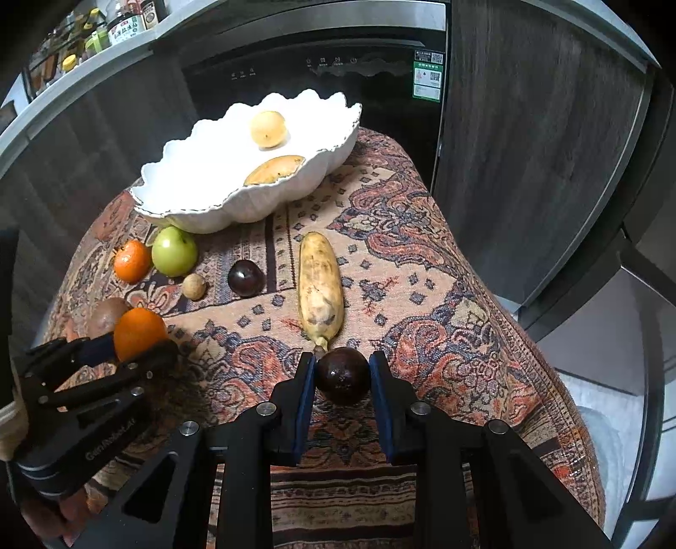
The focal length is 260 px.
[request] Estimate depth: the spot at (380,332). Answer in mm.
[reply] Approx. 173 mm
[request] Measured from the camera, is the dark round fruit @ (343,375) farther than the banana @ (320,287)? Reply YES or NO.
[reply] NO
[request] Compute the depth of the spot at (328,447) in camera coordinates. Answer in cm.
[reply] Approx. 13.6 cm
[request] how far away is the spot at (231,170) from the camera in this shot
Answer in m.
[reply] Approx. 0.307 m
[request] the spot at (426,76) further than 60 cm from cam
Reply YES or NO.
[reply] NO
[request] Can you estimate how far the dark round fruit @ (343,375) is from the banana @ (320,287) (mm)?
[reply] Approx. 76 mm
